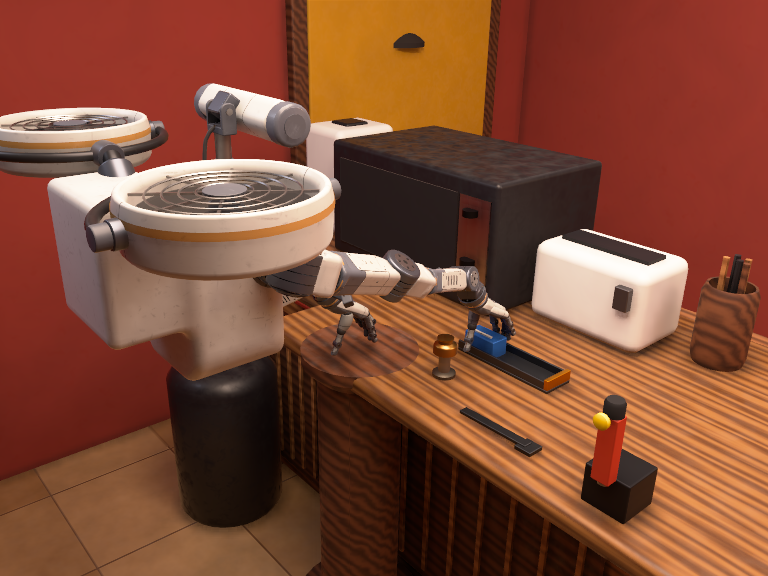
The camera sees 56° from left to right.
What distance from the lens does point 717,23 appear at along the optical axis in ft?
9.861

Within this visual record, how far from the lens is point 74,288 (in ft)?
3.969

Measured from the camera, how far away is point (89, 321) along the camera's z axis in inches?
46.77

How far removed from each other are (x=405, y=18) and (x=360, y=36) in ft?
0.838

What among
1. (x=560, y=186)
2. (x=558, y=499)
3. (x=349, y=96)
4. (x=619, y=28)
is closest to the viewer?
(x=558, y=499)

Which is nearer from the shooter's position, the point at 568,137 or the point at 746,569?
the point at 746,569

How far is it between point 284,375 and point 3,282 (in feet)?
3.259

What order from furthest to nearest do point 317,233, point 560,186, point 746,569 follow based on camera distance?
point 560,186, point 746,569, point 317,233

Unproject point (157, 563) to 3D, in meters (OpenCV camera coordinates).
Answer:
(-0.714, 0.869, 2.292)

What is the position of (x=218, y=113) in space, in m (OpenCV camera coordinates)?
(-0.279, -0.294, 1.225)

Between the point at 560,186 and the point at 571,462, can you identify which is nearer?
the point at 571,462

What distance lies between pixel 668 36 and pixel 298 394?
7.315ft

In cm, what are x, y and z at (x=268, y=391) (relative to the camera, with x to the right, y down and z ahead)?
(-37.3, 33.5, 234.9)

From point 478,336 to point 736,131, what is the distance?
1.938 metres

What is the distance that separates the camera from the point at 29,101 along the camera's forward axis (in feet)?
7.643

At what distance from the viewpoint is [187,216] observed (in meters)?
0.830

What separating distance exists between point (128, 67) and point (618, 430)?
2.074m

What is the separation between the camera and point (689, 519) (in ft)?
4.135

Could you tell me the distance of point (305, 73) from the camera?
9.518 ft

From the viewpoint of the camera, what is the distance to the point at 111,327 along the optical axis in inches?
44.33

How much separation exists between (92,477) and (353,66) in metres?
1.911

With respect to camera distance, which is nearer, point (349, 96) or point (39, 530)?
point (39, 530)

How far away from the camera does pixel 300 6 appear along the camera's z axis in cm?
279.5
